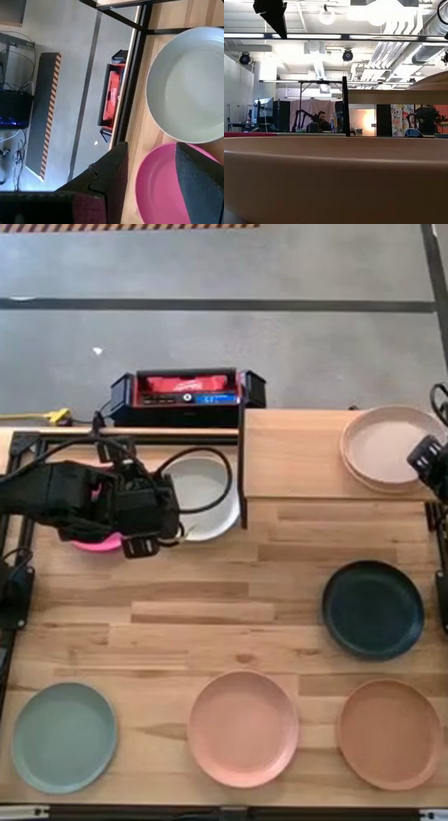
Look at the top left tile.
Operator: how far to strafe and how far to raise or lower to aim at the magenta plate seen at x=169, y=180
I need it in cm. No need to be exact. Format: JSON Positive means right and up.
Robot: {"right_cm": 5, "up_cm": -20}
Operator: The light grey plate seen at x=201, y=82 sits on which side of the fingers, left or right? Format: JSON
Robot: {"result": "right"}
